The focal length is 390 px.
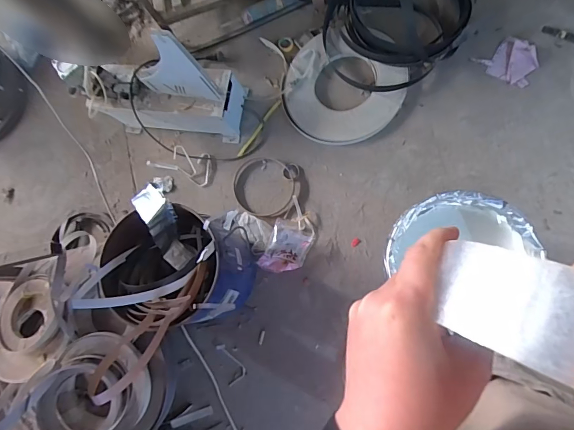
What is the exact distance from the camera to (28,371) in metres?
1.100

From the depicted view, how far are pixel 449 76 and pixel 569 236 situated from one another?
0.581 m

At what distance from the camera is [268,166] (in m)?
1.291

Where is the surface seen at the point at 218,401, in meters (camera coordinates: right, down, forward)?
(-0.208, 0.570, 1.189)

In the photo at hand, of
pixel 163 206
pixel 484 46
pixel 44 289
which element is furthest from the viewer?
pixel 484 46

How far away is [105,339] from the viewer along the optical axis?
3.541 ft

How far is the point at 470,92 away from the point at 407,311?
1.205m

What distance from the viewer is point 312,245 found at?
120.9cm

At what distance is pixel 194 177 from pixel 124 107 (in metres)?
0.315

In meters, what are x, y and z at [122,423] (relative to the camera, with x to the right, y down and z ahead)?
(-0.419, 0.532, 0.993)

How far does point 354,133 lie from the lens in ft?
4.069

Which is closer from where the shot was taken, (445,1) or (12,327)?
(12,327)

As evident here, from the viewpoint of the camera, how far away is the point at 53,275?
39.73 inches

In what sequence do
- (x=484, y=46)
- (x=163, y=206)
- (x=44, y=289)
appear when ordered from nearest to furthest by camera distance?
1. (x=163, y=206)
2. (x=44, y=289)
3. (x=484, y=46)

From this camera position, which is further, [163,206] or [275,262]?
[275,262]

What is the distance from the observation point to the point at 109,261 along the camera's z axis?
941 millimetres

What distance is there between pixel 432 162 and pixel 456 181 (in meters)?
0.090

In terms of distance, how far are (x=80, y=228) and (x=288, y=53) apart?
961mm

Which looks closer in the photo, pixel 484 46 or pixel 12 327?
pixel 12 327

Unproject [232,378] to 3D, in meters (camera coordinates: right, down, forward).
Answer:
(-0.168, 0.503, 1.195)

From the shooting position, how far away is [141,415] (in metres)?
1.011

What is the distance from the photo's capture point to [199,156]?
52.82 inches

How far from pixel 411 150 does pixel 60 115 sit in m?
1.221
